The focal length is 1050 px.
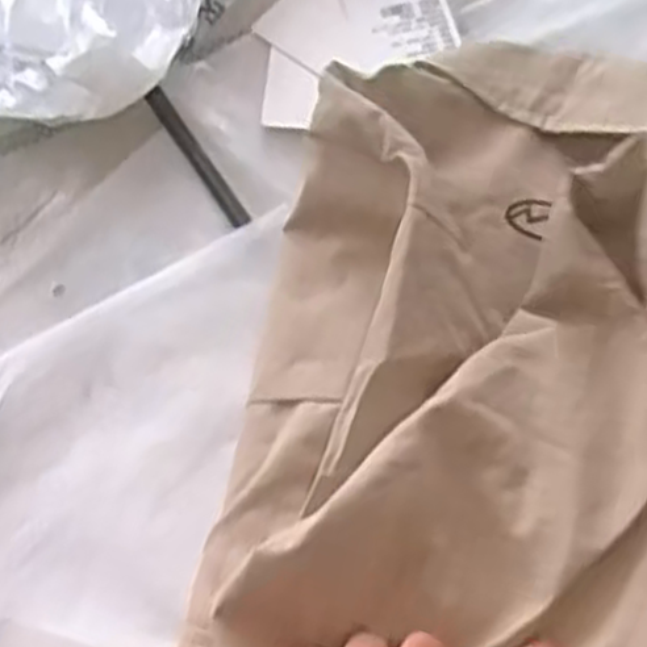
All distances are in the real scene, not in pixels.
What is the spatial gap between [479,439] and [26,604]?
0.795 feet

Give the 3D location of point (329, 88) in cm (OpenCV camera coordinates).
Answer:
(0.4, -12.8, 58.4)

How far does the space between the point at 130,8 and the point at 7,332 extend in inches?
7.89

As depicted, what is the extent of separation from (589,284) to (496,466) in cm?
10.6

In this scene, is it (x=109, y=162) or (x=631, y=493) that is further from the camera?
(x=109, y=162)

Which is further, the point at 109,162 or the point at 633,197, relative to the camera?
the point at 109,162

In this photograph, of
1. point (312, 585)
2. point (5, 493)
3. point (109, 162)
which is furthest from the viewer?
point (109, 162)

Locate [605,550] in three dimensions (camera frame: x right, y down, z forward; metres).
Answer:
(0.133, 0.107, 0.483)

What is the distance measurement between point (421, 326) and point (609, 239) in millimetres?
109

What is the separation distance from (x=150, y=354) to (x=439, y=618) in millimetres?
221

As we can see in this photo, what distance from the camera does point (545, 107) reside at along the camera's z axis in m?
0.601

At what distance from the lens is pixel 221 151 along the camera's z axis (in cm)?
64.0

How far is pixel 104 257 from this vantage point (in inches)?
24.59

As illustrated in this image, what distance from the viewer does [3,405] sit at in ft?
1.934

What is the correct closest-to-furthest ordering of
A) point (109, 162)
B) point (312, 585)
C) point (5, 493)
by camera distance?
point (312, 585) → point (5, 493) → point (109, 162)

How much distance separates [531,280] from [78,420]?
260 mm

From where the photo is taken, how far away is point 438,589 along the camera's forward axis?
19.55 inches

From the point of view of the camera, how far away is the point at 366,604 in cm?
49.0

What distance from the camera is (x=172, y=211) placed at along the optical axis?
628 millimetres

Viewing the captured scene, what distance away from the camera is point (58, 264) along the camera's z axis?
62.9 centimetres

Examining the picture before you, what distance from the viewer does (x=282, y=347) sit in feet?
1.843

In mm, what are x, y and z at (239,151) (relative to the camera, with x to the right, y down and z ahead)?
(-49, -102, 639)

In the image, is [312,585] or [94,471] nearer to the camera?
[312,585]
